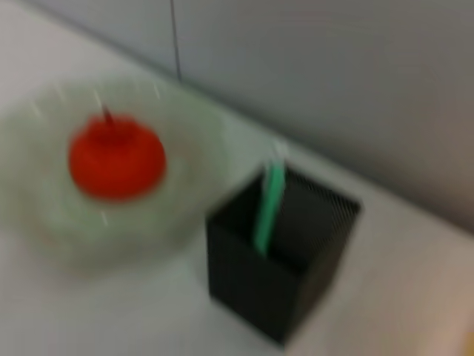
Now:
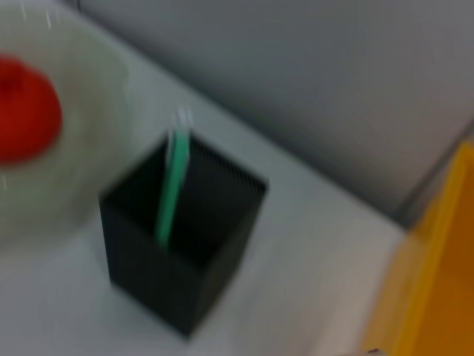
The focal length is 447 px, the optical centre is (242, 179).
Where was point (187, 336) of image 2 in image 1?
[282, 344]
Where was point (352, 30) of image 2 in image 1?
[437, 44]
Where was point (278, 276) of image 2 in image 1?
[371, 292]
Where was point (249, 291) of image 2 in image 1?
[342, 305]
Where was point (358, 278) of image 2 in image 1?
[458, 296]
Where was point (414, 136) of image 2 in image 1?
out of view
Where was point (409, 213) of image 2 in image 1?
out of view
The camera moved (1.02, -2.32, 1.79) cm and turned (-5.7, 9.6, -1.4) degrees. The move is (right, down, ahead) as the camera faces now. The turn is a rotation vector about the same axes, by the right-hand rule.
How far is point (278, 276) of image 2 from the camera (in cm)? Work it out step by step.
Same point in image 1: (371, 292)
Lens distortion: small
Without the rotation = (371, 292) rotated by (5.7, -9.6, 1.4) degrees = (289, 245)
Shift in y = 245 - 276 = -31 px
Pixels from centre = 245 - 179 = 66 px
Depth = (focal length * move down - pixels from centre * move ahead) / shift = (447 * (-2.32) - 66 * 1.79) / (-31) = (-1037.04 - 118.14) / (-31) = -1155.18 / (-31) = 37.3 cm
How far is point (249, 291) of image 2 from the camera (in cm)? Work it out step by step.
Same point in image 1: (342, 305)
Lens distortion: small
Without the rotation = (342, 305) rotated by (5.7, -9.6, 1.4) degrees = (262, 257)
Shift in y = 257 - 291 = -34 px
Pixels from centre = 257 - 179 = 78 px
Depth = (focal length * move down - pixels from centre * move ahead) / shift = (447 * (-2.32) - 78 * 1.79) / (-34) = (-1037.04 - 139.62) / (-34) = -1176.66 / (-34) = 34.6 cm
